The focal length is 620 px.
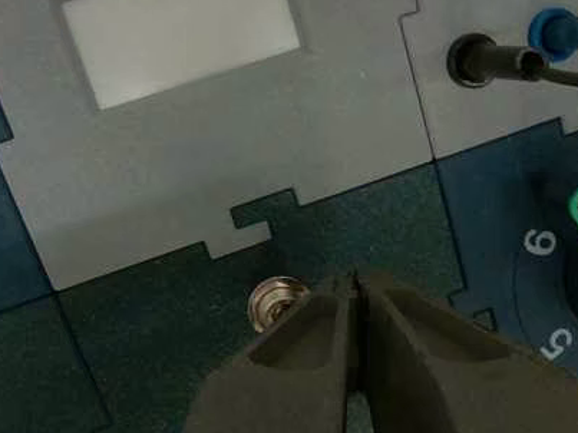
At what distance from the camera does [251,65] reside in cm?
14.6

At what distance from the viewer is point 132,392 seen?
0.527 ft

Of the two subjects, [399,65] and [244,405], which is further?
[399,65]

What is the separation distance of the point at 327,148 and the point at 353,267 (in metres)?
0.032

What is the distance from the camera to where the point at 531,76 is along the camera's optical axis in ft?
0.416

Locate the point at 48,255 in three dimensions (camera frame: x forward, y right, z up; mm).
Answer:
(149, -57, -9)

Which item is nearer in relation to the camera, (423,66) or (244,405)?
(244,405)

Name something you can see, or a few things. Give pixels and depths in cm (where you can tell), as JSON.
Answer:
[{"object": "top switch", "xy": [278, 301]}, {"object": "dark switch panel", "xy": [136, 356], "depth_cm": 15.8}]

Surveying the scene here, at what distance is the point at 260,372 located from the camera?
0.286 ft

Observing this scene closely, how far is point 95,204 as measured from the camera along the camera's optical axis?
14.8 centimetres

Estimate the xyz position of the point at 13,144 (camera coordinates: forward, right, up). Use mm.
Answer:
(141, -62, 16)

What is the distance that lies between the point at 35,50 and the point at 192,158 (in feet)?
0.137

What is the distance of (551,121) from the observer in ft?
0.534

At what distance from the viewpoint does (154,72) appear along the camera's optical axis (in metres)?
0.143

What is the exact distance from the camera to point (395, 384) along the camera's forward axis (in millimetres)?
100

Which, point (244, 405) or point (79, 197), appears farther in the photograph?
point (79, 197)

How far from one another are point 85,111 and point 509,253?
0.116m
